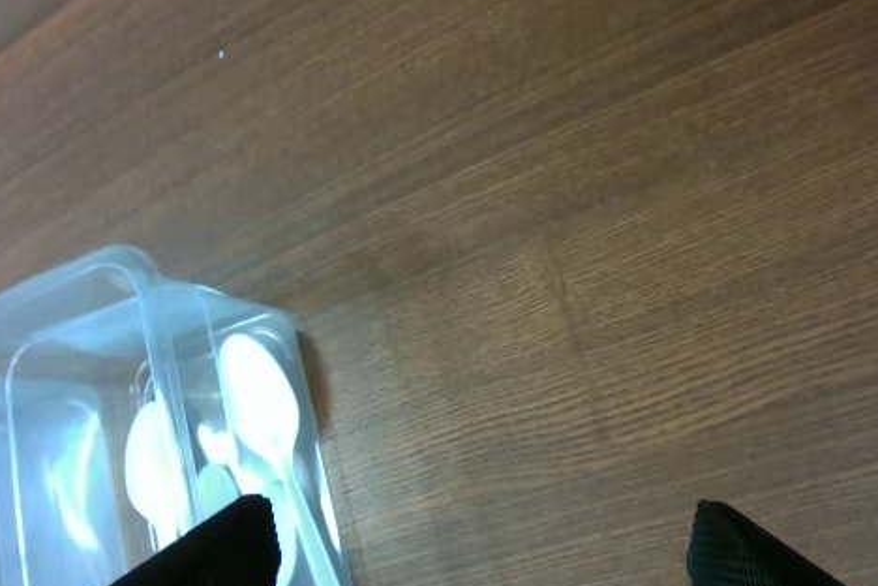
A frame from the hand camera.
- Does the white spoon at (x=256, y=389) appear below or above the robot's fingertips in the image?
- In the image, the white spoon at (x=256, y=389) is above the robot's fingertips.
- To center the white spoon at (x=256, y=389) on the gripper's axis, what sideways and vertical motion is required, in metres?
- Shift 0.112 m left and 0.090 m down.
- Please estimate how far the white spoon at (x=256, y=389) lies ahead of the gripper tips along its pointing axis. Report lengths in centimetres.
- I'd say 18.0 cm.
